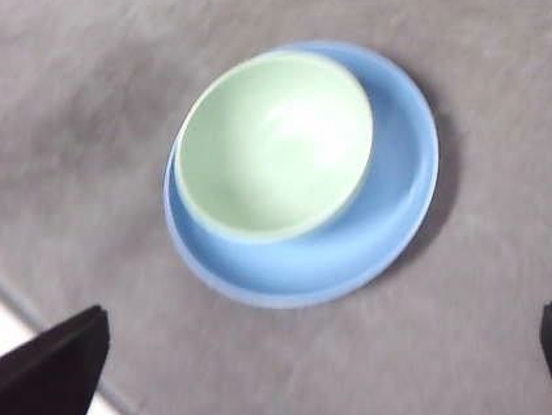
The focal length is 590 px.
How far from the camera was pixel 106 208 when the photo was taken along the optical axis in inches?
19.07

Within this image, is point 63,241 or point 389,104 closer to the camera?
point 389,104

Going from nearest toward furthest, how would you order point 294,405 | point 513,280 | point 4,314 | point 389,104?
1. point 513,280
2. point 294,405
3. point 389,104
4. point 4,314

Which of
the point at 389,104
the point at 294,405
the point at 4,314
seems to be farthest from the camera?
the point at 4,314

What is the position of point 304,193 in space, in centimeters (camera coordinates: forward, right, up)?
(41.3, 2.0, 1.0)

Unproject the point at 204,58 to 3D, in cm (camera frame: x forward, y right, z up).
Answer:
(50.3, -6.0, 12.7)

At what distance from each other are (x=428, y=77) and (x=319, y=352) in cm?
21.0

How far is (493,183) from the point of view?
0.379 meters

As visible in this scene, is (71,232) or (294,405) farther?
(71,232)

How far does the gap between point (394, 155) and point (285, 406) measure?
0.179 meters

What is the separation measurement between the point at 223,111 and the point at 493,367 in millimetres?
244

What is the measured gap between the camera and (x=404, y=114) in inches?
15.74

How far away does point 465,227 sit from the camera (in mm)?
377

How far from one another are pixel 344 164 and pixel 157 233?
0.521 ft

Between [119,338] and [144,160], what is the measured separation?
0.140 metres

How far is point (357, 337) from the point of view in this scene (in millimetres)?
378

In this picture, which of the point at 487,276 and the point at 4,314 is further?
the point at 4,314

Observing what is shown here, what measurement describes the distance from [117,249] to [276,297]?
150 millimetres

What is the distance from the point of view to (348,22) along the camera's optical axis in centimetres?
46.5

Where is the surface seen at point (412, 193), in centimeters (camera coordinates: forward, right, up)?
(38.7, 9.1, 0.9)

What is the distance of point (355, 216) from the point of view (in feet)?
1.303

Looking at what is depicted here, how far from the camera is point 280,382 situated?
1.271ft

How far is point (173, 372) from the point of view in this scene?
418 millimetres
